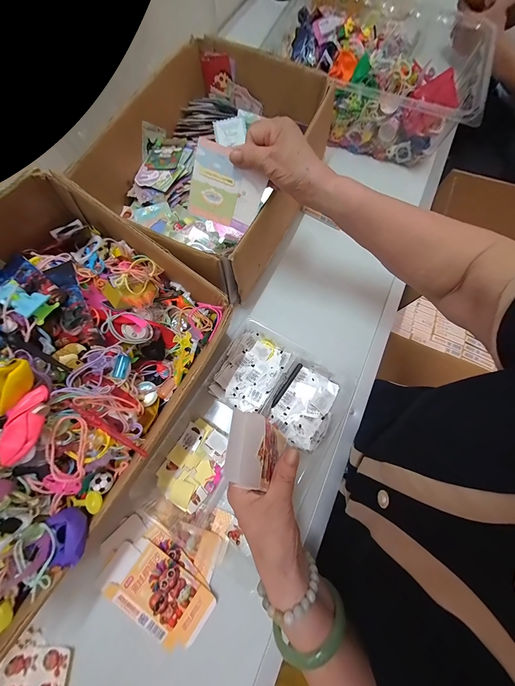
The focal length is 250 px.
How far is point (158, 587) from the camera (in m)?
0.329
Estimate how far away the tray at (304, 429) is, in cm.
37.5
